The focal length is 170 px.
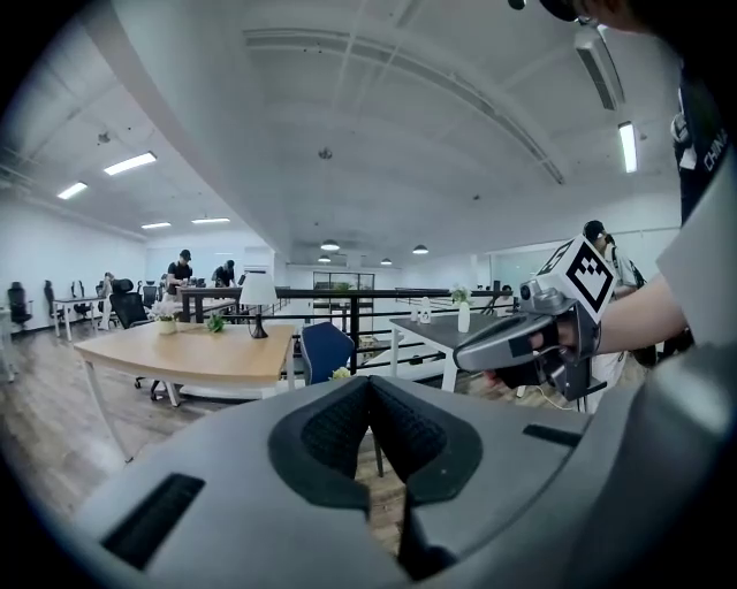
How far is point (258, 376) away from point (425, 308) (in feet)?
4.367

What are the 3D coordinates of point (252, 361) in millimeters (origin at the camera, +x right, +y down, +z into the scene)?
(-479, 283, 616)

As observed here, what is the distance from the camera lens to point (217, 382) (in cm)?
47.3

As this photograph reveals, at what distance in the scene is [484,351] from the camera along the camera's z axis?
15.5 centimetres

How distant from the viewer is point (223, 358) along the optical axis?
60.3 cm

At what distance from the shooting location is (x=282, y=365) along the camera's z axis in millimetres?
640

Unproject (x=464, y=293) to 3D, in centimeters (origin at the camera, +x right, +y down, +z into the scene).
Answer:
(70.8, 0.4, 119.6)

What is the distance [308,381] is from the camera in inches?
32.93

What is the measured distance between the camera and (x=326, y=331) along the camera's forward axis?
1135 mm

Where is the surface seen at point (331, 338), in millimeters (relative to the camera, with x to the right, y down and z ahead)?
(-256, 309, 1145)

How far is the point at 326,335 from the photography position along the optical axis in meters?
1.125

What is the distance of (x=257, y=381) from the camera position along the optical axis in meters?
0.518

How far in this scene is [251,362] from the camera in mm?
605

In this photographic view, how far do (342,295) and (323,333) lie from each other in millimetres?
547
